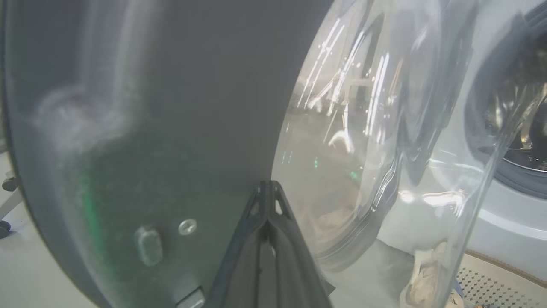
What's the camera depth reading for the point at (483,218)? 39.6 cm, roughly.
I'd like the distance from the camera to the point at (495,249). 40.6 cm.
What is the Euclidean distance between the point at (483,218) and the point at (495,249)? About 8.2 cm, straight-line.
